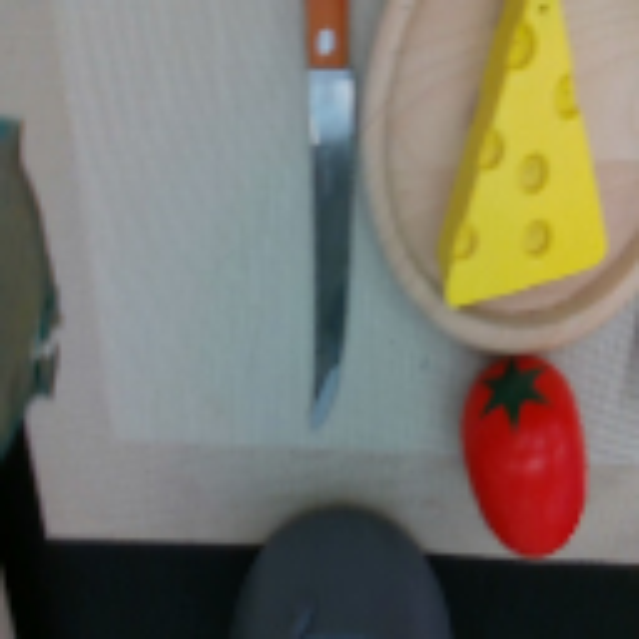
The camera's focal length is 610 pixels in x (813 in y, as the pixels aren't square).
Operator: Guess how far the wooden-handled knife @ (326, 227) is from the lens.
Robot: 253 millimetres
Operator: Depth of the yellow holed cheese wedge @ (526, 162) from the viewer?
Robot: 222 millimetres
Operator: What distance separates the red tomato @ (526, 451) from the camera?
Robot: 249 millimetres
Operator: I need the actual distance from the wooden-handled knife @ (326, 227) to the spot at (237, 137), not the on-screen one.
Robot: 45 millimetres
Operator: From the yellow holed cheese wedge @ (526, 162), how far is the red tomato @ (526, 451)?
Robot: 88 millimetres
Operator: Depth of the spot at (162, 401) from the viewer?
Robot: 271 millimetres
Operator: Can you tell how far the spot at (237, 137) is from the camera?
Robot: 240 millimetres
